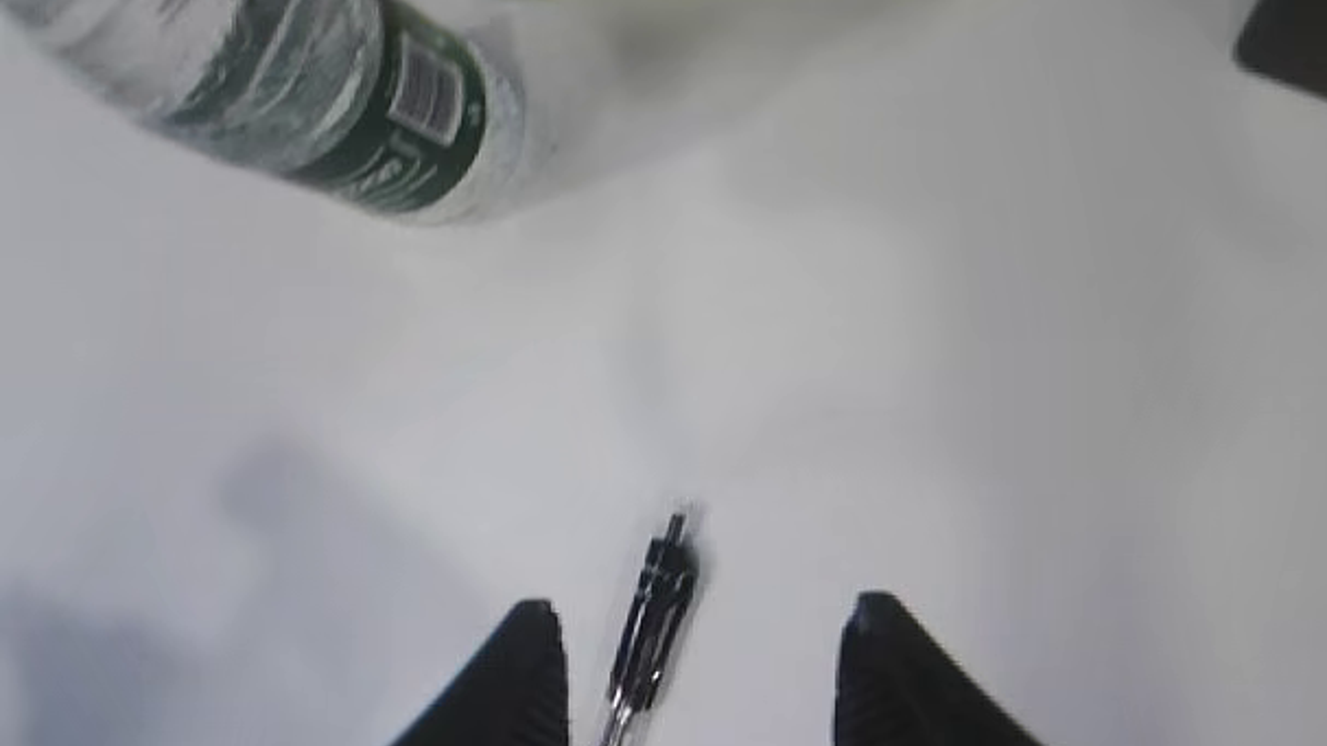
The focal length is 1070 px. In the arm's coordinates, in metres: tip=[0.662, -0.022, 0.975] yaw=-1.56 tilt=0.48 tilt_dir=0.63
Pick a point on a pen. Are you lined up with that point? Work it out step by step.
Pen: pixel (663, 596)
Spot straight below the gripper: (873, 469)
Gap right in the image ≈ -0.058 m
Gap up in the image ≈ -0.036 m
Image right, in the arm's axes = (cos(yaw), sin(yaw)) = (cos(-1.56), sin(-1.56)) = (0.011, -1.000)
Image up, in the arm's axes = (-sin(yaw), cos(yaw)) = (1.000, 0.011)
Move = gap right * image right + gap up * image up = -0.058 * (0.011, -1.000) + (-0.036) * (1.000, 0.011) = (-0.037, 0.058) m
Target = tip + move = (0.662, -0.022) + (-0.037, 0.058) = (0.625, 0.036) m
Distance to move = sqrt((-0.037)^2 + 0.058^2) = 0.069 m
Lined up (within 0.02 m)? 0.069 >= 0.02, so no
